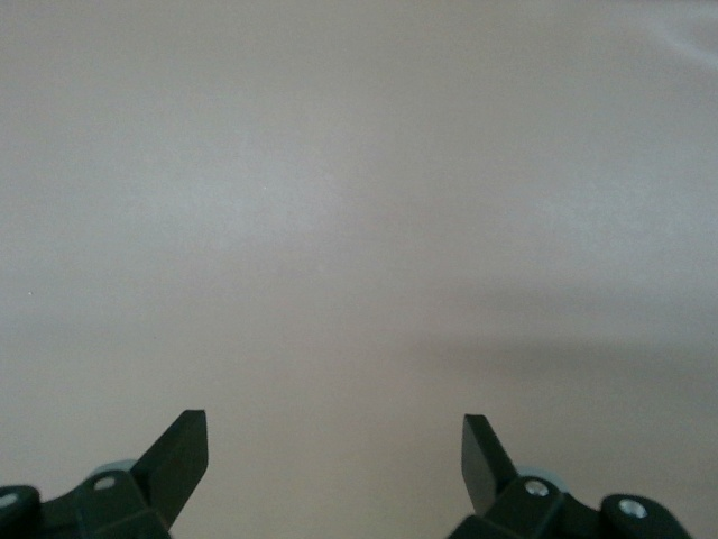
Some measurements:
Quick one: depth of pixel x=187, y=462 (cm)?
~13.5 cm

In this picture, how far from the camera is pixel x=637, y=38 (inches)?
~22.3 in

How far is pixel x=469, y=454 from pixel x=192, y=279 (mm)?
~554 mm

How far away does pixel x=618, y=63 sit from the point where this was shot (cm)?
~57.0 cm

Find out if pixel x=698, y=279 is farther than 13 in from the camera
yes

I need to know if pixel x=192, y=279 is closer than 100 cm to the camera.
yes

